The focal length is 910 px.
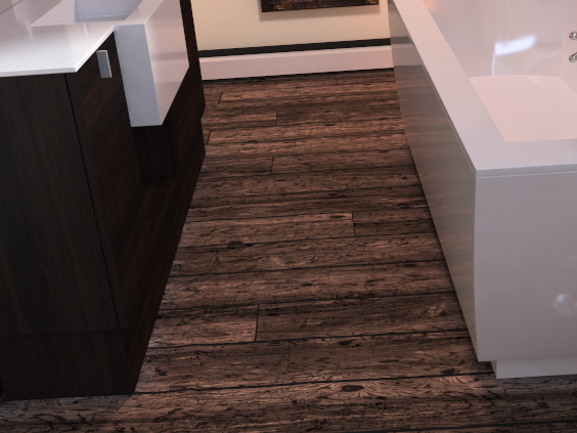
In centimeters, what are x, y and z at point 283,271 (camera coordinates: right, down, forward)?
(-1, 17, 284)

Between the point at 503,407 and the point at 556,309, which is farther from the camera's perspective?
the point at 503,407

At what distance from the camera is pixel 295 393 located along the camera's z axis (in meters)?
2.25

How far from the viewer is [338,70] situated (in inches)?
194

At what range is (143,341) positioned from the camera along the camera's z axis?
2.45 metres

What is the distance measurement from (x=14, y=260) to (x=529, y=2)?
2.37m

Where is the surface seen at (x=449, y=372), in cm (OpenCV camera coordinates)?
(41, 39, 227)

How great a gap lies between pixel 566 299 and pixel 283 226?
4.43ft

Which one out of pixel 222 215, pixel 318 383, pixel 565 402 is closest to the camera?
pixel 565 402

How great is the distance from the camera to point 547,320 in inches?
79.3

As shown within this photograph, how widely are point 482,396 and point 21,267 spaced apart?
112 centimetres

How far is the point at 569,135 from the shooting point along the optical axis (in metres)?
2.92

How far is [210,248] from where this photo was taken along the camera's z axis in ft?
9.96

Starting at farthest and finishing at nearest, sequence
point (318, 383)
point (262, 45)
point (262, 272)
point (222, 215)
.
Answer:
point (262, 45), point (222, 215), point (262, 272), point (318, 383)

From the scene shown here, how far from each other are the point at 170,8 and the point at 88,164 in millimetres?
841

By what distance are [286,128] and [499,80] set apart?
1034 mm

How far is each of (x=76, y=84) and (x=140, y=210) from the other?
22.8 inches

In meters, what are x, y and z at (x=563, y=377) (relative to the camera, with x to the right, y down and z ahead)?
(0.67, 0.39, 2.21)

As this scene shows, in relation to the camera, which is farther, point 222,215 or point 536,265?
point 222,215

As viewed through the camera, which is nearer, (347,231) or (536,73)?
(347,231)

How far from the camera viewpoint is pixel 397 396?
2.20 meters

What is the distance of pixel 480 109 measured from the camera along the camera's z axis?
2.05m

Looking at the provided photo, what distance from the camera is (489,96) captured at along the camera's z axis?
3.37 metres
